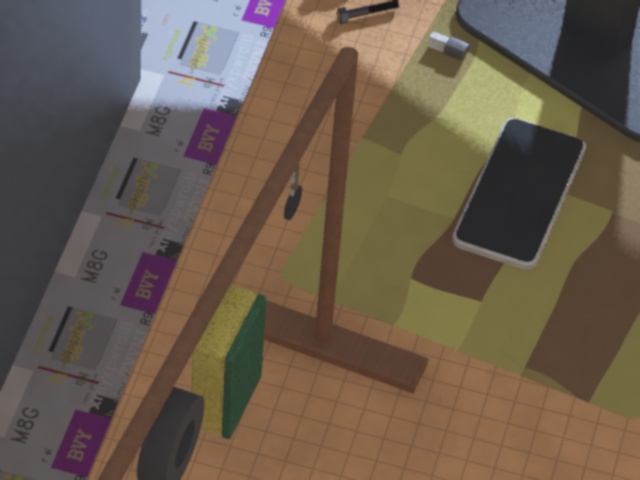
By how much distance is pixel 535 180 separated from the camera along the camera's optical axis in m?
2.277

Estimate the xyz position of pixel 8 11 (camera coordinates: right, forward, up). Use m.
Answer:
(-0.280, 2.578, 0.206)

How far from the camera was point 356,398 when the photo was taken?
2.142 meters

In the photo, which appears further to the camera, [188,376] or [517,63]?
[517,63]

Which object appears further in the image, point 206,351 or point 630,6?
point 630,6

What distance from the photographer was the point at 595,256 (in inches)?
88.23

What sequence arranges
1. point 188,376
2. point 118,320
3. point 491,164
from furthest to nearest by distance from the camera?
1. point 118,320
2. point 491,164
3. point 188,376

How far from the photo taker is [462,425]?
213.1 cm

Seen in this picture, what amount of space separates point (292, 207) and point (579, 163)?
1.496 ft

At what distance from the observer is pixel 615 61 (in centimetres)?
236.1

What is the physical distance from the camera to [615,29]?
233.9 cm

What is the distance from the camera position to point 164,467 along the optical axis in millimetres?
1736

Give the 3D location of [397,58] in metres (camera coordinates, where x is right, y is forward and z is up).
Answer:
(0.064, 2.364, 0.150)

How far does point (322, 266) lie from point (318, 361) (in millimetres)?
100

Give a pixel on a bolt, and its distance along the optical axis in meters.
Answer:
(364, 10), 2.384 meters

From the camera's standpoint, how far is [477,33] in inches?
93.52

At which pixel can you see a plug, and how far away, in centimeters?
(448, 46), 236.0 centimeters

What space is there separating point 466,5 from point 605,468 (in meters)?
0.467

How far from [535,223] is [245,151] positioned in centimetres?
24.0
